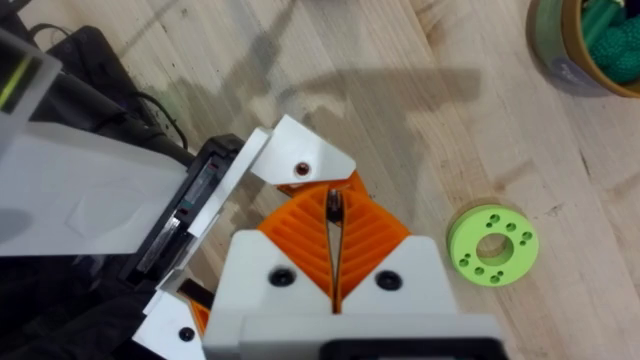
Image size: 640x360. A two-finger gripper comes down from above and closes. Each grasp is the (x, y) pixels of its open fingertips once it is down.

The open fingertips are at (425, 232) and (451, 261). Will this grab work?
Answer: No

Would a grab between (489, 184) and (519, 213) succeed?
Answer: No

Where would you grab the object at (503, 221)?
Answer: [[445, 269], [488, 242]]

